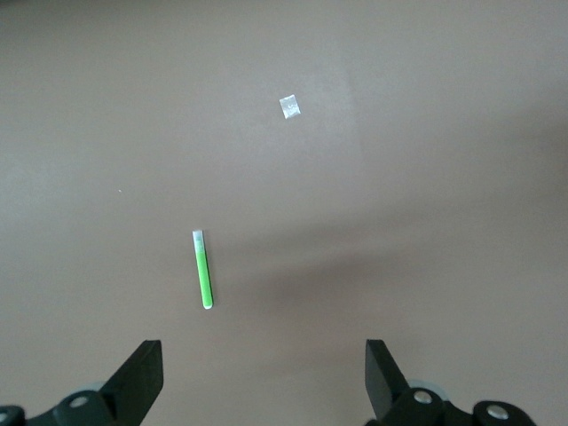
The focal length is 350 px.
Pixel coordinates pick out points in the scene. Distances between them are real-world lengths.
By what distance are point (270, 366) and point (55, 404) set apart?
408mm

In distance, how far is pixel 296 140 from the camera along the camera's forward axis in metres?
0.521

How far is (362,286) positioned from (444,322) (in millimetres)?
146

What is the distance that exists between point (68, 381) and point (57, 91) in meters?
0.501

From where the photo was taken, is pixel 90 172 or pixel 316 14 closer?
pixel 316 14

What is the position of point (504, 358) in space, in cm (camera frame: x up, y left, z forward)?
(-23.0, -35.5, 55.6)

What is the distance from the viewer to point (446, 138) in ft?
1.661

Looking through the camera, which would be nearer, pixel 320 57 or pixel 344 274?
pixel 320 57

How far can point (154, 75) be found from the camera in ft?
1.700

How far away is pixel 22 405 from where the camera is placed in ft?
2.070

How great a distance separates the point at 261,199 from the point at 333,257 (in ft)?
0.481

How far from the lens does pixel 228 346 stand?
1.918 ft

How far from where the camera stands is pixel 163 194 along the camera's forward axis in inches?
21.58

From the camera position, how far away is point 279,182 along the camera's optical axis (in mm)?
533

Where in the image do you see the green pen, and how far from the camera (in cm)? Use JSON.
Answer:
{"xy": [202, 269], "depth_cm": 55.7}

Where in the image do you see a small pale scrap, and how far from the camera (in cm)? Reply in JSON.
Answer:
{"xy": [288, 106], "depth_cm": 51.3}

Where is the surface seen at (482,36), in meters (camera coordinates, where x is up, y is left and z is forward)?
(0.254, -0.275, 0.480)

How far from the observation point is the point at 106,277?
1.896 feet
